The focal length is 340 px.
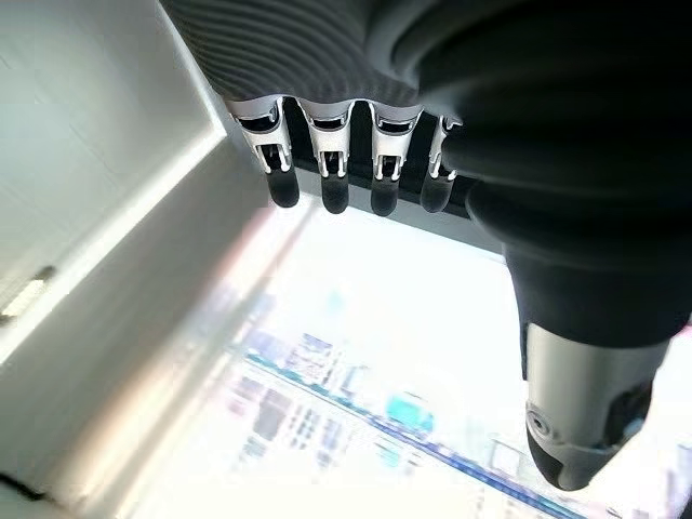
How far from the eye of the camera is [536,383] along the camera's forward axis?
0.08 metres

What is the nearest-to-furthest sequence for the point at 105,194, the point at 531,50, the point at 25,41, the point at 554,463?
1. the point at 531,50
2. the point at 554,463
3. the point at 25,41
4. the point at 105,194

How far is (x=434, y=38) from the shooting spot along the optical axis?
5.9 cm

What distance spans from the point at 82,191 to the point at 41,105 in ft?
1.36

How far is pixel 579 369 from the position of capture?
61mm

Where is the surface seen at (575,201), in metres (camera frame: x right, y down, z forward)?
(0.034, -0.012, 0.052)

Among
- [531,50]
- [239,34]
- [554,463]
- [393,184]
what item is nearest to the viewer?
[531,50]

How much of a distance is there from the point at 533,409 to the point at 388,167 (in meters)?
0.12

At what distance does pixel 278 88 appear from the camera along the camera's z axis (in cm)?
8.7

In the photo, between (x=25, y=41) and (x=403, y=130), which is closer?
(x=403, y=130)

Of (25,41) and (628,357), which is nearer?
(628,357)

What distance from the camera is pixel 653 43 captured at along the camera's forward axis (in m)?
0.04

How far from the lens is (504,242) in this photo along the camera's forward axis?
6.8 cm

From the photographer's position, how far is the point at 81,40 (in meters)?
1.42

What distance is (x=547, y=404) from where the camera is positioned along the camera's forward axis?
7.0cm

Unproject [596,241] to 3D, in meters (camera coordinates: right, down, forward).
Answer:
(0.036, -0.006, 0.050)

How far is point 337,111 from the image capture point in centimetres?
11.7

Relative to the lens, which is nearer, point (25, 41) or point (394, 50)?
point (394, 50)

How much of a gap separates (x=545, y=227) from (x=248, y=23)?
0.230ft

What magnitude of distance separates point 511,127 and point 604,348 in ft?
0.13

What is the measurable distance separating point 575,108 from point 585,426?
0.06m

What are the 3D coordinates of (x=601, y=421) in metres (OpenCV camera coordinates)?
(0.047, 0.027, 0.064)

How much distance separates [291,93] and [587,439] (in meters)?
0.10
